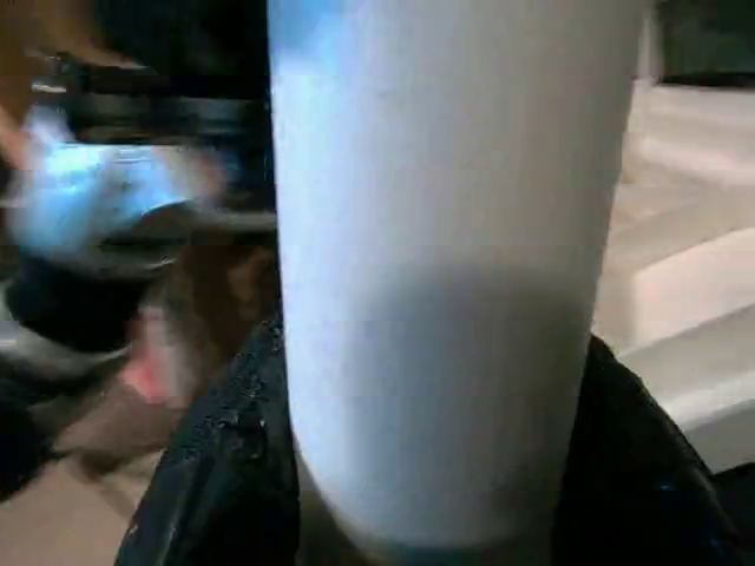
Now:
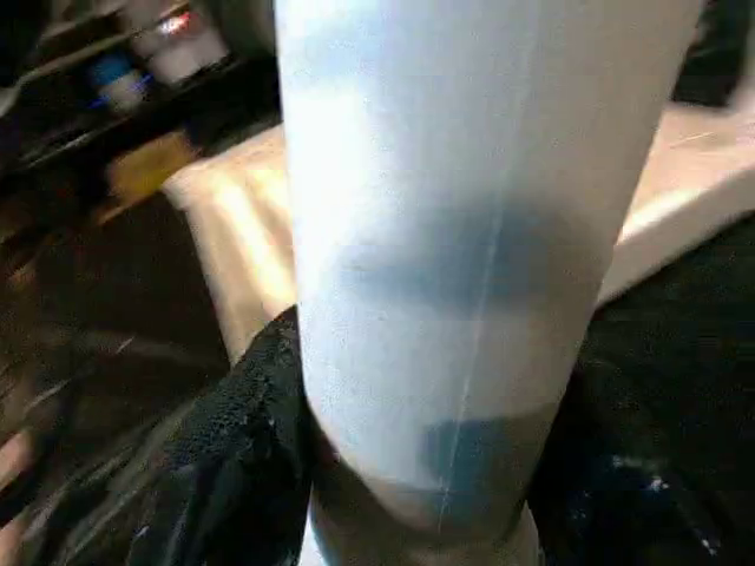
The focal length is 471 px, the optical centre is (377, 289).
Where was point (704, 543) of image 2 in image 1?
on the gripper
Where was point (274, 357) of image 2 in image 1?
on the gripper
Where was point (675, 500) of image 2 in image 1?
on the gripper
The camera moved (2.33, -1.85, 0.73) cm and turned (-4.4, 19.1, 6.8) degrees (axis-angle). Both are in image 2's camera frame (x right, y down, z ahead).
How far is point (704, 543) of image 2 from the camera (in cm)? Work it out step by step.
Same point in image 1: it moves with the camera, so can't triangulate
Depth by eye ~ 5.3 cm
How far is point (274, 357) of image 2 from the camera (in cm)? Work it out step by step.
Same point in image 1: it moves with the camera, so can't triangulate
Depth by eye ~ 8.0 cm
